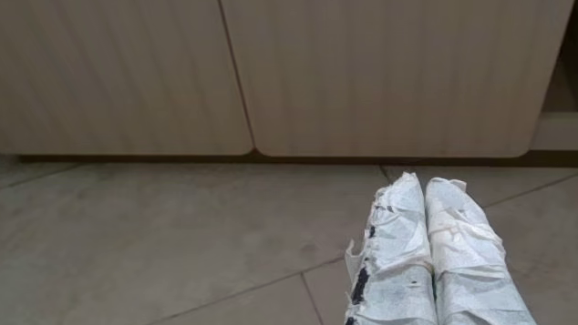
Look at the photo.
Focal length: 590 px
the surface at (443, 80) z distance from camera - 79.9 centimetres
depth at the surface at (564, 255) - 82.5 centimetres
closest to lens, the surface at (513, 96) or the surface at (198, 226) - the surface at (513, 96)
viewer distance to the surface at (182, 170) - 102.9 centimetres
